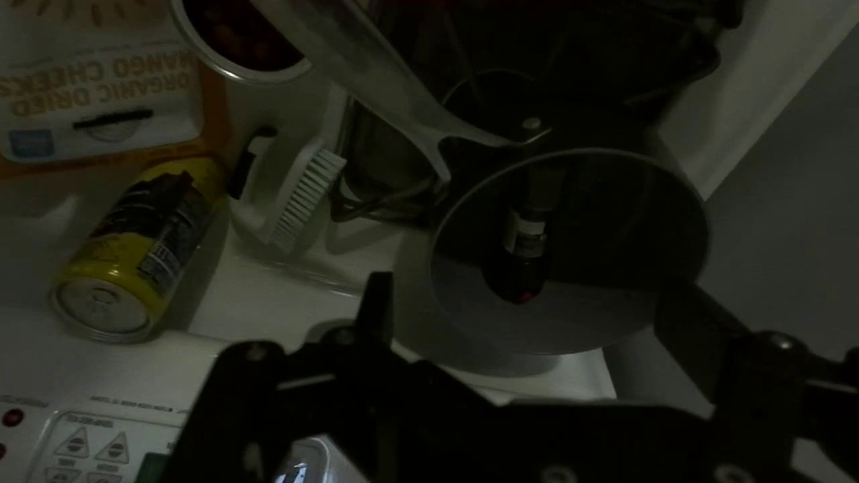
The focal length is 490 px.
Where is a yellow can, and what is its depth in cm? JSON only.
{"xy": [144, 249], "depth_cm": 28.5}
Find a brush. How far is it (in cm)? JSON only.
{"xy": [305, 195], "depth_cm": 35.5}
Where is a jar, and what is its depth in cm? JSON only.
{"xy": [523, 264], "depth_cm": 36.6}
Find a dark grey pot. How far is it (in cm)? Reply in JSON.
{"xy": [604, 325], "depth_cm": 37.1}
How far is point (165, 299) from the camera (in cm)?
29.1
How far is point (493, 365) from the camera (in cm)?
45.9
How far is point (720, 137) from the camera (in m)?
0.37
